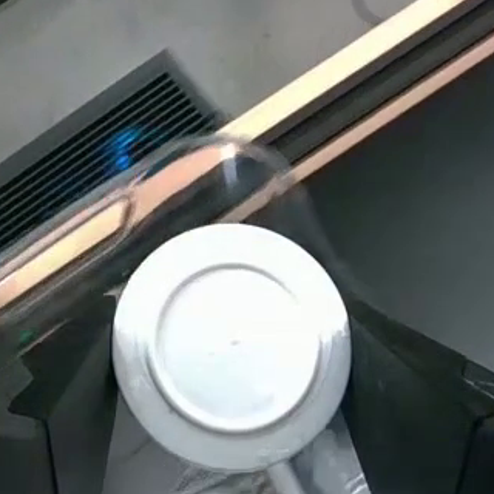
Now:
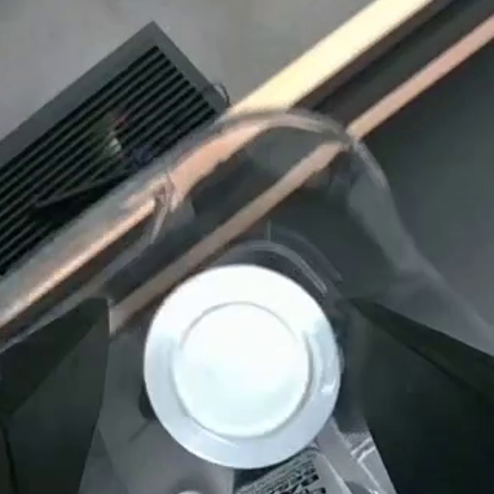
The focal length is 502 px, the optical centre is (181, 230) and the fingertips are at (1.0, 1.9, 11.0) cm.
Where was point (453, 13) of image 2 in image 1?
[418, 54]
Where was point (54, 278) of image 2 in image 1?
[35, 264]
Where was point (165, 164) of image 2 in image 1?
[130, 179]
